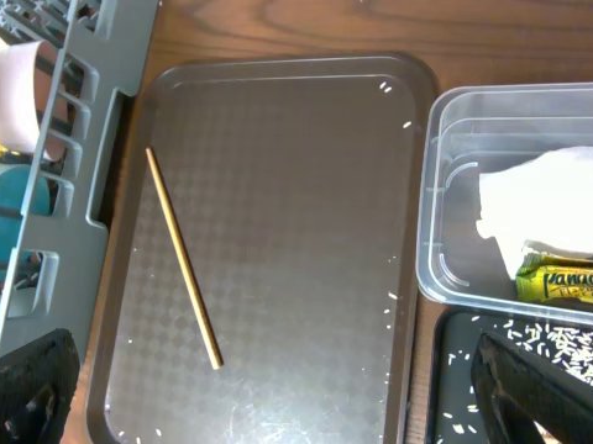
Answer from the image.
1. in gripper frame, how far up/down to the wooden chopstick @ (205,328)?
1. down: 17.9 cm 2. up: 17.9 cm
1. down: 17.9 cm
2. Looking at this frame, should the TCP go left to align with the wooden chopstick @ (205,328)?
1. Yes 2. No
1. Yes
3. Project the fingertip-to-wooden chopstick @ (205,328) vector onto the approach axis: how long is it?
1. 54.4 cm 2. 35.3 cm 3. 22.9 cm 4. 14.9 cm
3. 22.9 cm
